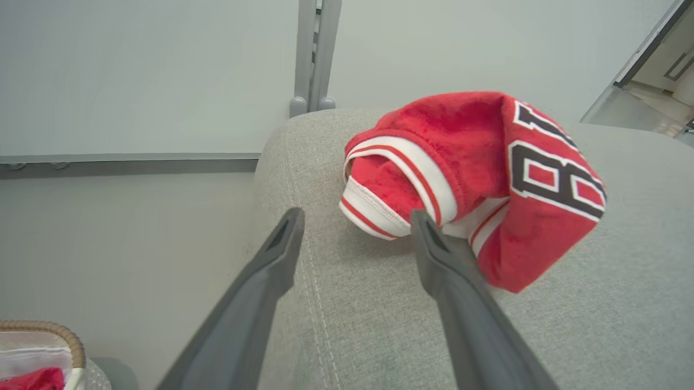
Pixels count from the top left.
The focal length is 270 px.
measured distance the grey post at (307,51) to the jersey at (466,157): 0.507 m
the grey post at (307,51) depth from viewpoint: 0.553 m
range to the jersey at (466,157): 0.157 m
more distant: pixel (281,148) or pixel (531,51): pixel (531,51)
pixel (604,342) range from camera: 0.174 m
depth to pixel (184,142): 0.613 m
